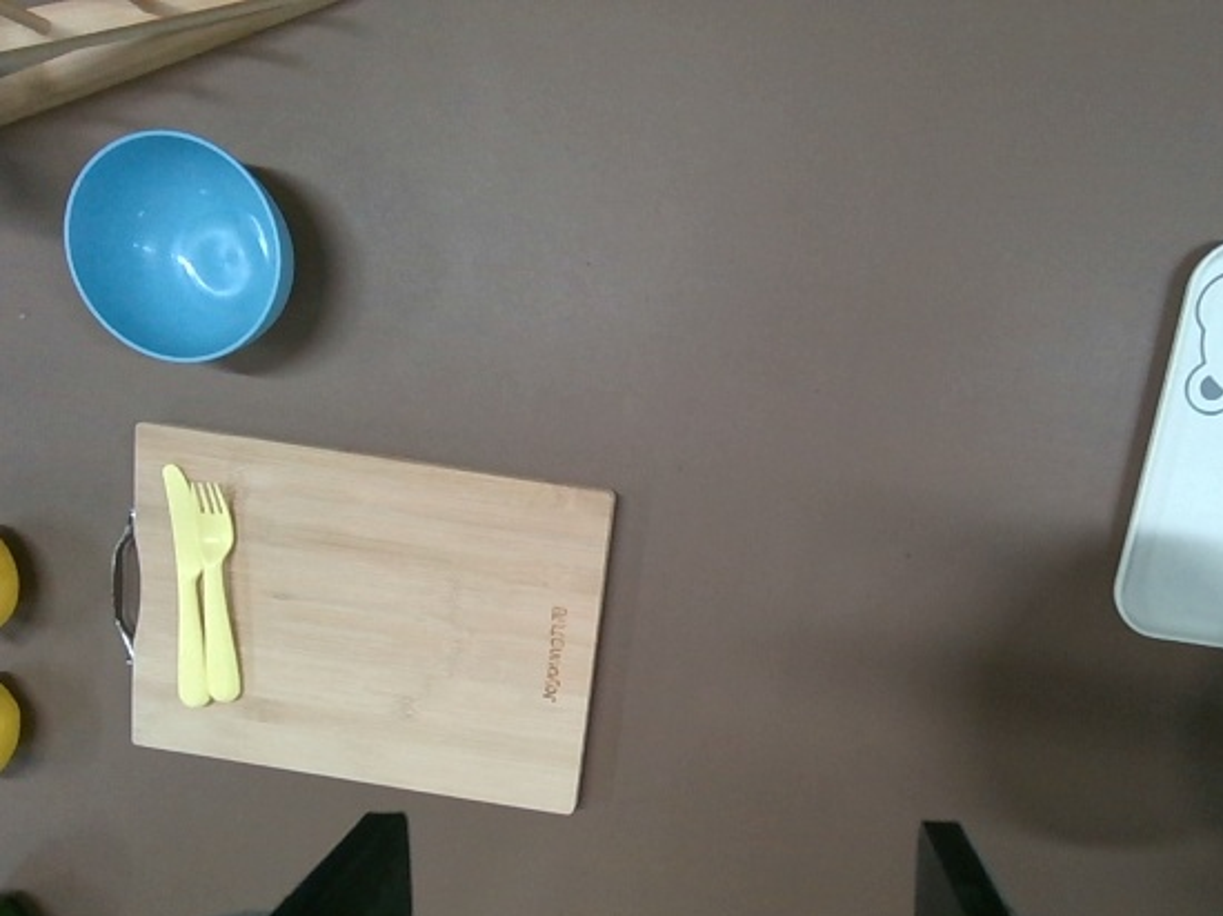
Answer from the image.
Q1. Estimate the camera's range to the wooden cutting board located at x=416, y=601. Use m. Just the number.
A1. 0.598

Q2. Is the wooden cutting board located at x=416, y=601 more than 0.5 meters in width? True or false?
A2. False.

